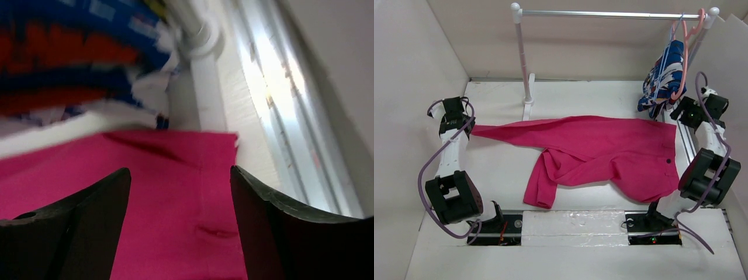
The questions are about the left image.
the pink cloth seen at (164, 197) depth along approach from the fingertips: 51 millimetres
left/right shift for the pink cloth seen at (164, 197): 24 millimetres to the left
